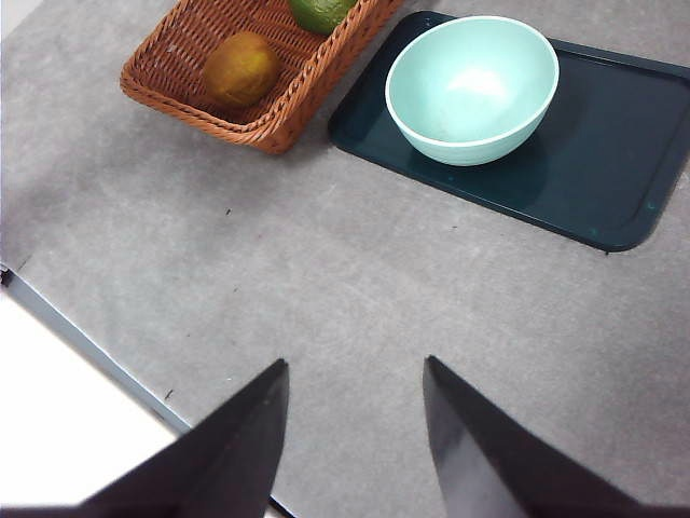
| the flat black tray at pixel (609,151) side relative to gripper (left/right) | right |
